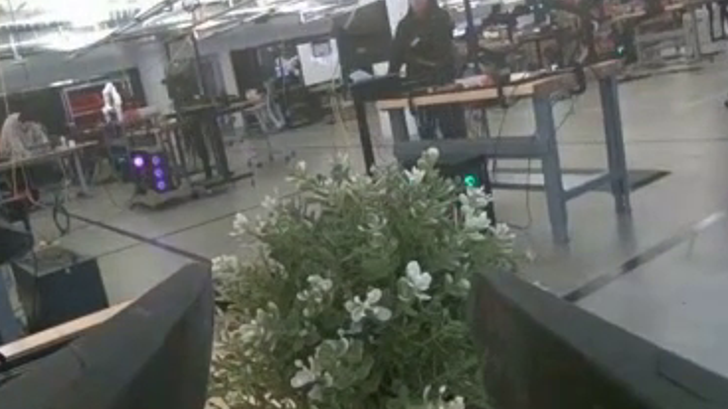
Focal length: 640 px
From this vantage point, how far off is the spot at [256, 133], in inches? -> 195.1
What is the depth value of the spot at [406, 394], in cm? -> 30.0
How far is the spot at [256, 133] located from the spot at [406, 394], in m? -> 4.782
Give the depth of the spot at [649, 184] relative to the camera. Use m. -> 3.981
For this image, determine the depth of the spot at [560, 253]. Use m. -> 3.177
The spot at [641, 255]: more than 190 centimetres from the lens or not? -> Yes
